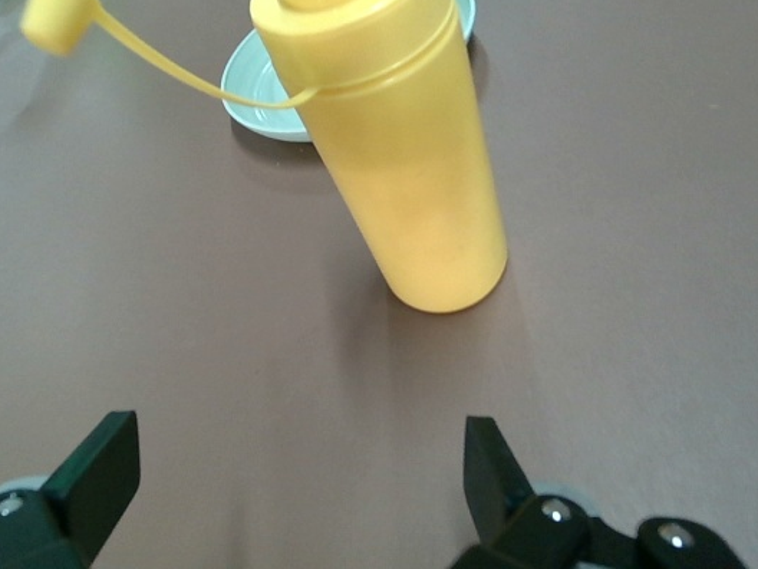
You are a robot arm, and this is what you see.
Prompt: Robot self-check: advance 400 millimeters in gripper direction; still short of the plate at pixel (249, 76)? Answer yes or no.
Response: No

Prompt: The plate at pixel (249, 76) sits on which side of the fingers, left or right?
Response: Left

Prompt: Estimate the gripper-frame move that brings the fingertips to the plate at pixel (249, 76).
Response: Left by 63 millimeters, up by 147 millimeters, forward by 307 millimeters

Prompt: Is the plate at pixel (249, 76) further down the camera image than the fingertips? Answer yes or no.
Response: No

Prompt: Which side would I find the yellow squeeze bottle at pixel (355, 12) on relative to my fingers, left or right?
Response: Right

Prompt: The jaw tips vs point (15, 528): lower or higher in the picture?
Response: Higher

